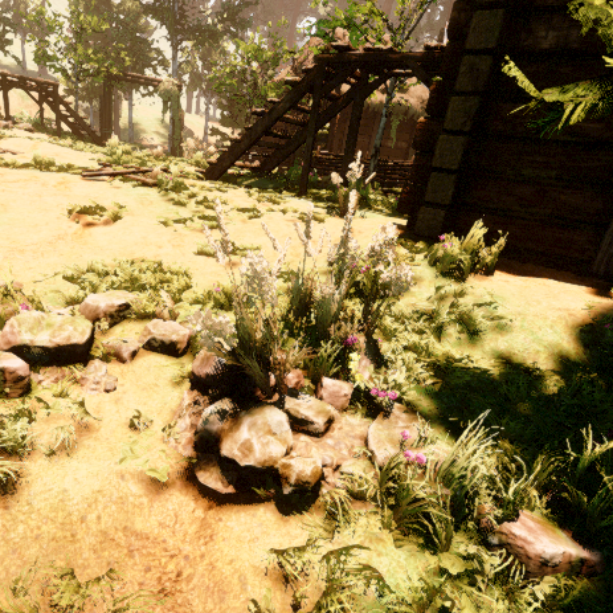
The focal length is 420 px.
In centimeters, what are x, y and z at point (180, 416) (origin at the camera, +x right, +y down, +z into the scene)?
(-85, 75, 272)

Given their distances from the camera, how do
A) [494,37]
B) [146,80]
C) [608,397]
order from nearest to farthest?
1. [608,397]
2. [494,37]
3. [146,80]

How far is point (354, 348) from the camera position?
10.6 feet

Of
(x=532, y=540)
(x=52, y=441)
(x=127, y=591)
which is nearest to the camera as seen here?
(x=127, y=591)

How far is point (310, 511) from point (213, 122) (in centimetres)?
5541

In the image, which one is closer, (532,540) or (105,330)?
(532,540)

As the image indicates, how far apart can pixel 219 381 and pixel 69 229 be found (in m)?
3.59

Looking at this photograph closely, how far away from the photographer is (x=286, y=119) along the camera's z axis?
8444 mm

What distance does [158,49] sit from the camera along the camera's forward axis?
1231 inches

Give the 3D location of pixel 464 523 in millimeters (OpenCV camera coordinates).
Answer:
(858, 1206, 2333)

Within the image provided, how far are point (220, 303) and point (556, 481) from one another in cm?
288

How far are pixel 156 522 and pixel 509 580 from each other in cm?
189

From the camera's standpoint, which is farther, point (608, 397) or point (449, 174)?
point (449, 174)

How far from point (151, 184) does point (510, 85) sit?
5.07m

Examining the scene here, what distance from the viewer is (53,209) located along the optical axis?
553 centimetres

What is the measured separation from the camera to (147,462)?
7.83ft

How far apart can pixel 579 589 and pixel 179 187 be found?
666cm

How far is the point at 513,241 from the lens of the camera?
5.12 m

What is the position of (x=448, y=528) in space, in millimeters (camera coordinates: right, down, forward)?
(709, 1135, 2134)

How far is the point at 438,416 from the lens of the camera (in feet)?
9.62

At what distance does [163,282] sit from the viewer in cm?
419

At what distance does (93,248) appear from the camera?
4.73 metres

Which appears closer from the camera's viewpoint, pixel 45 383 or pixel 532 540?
pixel 532 540
